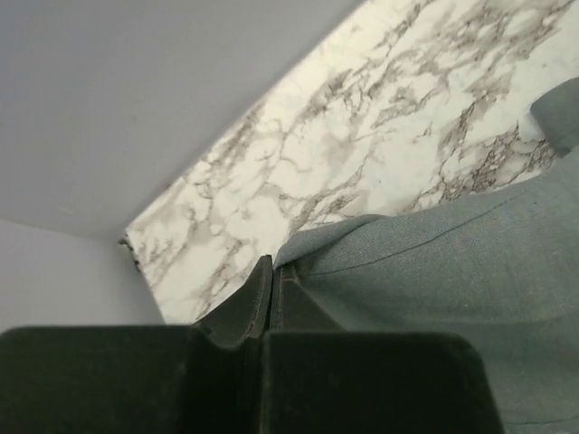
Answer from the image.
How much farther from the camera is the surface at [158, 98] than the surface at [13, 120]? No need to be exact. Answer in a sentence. Measured from the camera, the surface at [158, 98] sits behind the surface at [13, 120] by 0.08 m.
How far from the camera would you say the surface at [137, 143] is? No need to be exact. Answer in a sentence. Along the camera's viewing axis, the surface at [137, 143] is 0.50 m out.
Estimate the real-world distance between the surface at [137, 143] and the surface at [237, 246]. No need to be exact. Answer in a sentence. Taking depth into account, the surface at [137, 143] and the surface at [237, 246] are 0.20 m apart.
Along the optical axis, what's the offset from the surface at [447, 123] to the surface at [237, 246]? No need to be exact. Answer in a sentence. Measured from the camera, the surface at [237, 246] sits behind the surface at [447, 123] by 0.08 m.
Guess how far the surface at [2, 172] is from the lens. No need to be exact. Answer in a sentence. The camera sees the surface at [2, 172] at a depth of 0.42 m.
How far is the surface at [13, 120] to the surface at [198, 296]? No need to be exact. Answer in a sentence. From the surface at [13, 120] to the surface at [198, 296] it is 0.30 m.
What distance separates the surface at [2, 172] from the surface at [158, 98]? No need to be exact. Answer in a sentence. A string stretched from the surface at [2, 172] to the surface at [158, 98] would measure 0.21 m.
